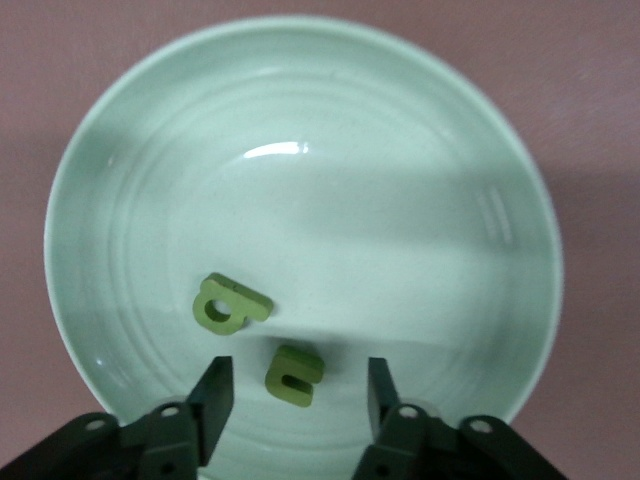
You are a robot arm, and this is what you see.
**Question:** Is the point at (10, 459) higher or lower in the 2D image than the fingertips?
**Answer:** Lower.

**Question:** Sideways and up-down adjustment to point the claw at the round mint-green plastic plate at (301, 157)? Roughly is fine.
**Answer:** 0.00 m to the right / 0.10 m up.

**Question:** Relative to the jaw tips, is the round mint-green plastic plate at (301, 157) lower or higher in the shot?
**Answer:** Higher.

